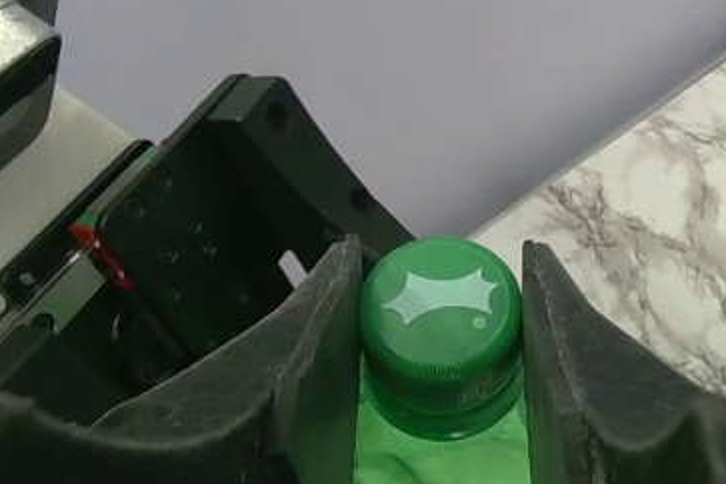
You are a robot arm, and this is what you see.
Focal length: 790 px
Q: What is the distance between the camera and the green cap located at (x=443, y=299)? I need it in cm.
A: In this image, the depth of the green cap located at (x=443, y=299) is roughly 13.2 centimetres.
Q: What is the distance between the camera and the green bottle located at (x=469, y=425)? I need it in cm.
A: In this image, the depth of the green bottle located at (x=469, y=425) is roughly 13.4 centimetres.
Q: How far must I translate sideways so my jaws align with the green bottle located at (x=469, y=425)? I need it in cm.
A: The side offset from the fingertips to the green bottle located at (x=469, y=425) works out to 0.3 centimetres to the right.
